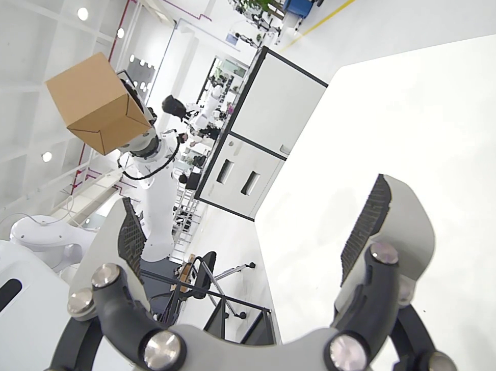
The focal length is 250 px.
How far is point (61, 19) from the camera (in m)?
3.64
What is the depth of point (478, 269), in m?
0.22
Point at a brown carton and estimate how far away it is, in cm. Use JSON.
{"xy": [95, 106], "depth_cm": 27.7}
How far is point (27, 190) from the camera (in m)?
4.34
